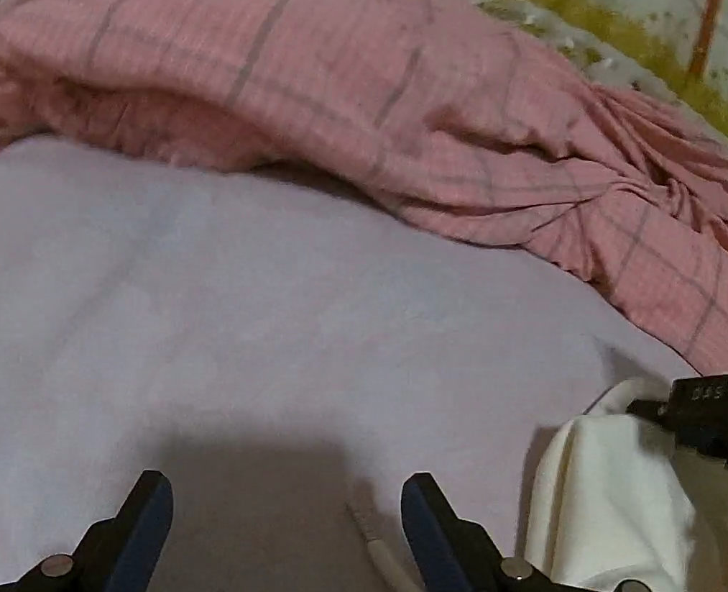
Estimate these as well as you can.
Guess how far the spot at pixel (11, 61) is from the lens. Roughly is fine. 24 centimeters
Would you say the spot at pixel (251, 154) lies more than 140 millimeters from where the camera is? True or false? true
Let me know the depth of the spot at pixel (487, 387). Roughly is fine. 23 centimeters
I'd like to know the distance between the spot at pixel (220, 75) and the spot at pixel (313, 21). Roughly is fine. 8 centimeters
